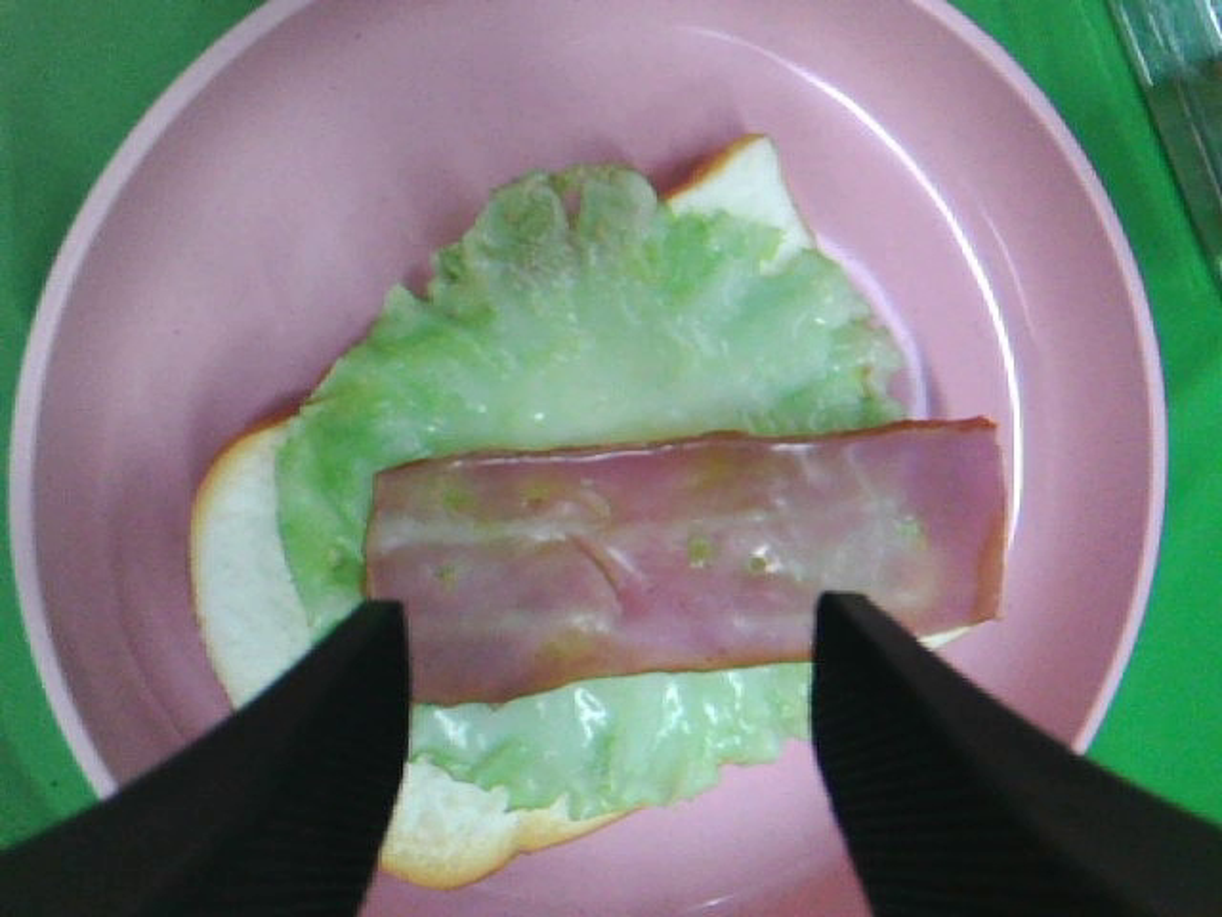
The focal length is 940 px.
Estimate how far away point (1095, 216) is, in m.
0.18
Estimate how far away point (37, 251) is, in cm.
17.3
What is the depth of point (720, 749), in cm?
18.2
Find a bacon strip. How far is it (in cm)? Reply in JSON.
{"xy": [545, 572], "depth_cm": 16.8}
